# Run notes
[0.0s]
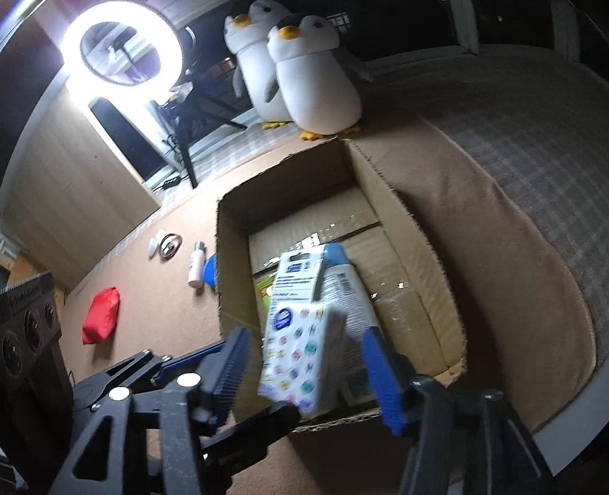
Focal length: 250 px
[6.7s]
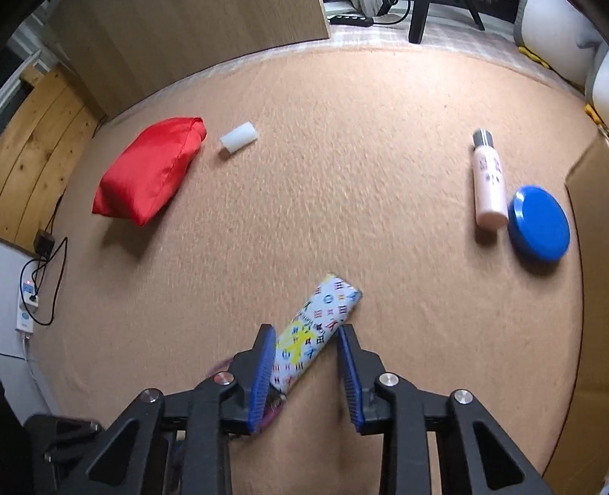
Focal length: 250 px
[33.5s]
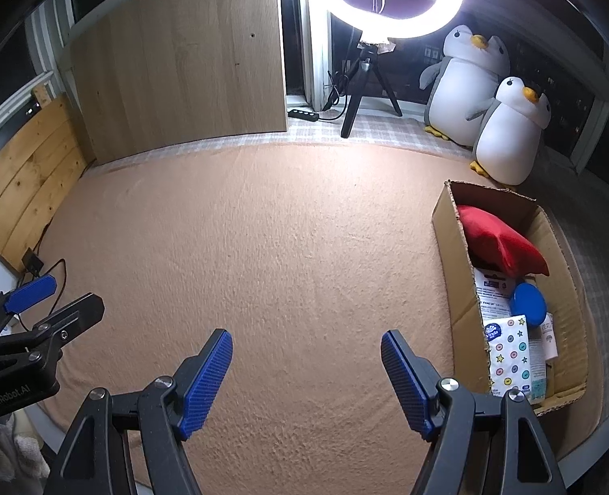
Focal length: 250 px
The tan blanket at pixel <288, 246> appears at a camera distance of 295 mm.
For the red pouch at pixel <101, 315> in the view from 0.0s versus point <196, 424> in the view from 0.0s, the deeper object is the red pouch at pixel <101, 315> in the view from 0.0s.
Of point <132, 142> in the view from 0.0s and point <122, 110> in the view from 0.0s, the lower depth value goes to point <122, 110> in the view from 0.0s.
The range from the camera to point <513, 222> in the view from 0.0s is 201 mm.
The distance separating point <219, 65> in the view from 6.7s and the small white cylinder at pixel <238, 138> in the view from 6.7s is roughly 250 mm.
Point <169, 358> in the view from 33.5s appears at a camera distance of 219 mm.
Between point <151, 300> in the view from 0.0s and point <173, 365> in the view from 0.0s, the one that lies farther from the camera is point <151, 300> in the view from 0.0s.
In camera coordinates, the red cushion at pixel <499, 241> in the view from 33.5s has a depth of 191 mm.
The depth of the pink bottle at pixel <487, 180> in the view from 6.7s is 114 mm.
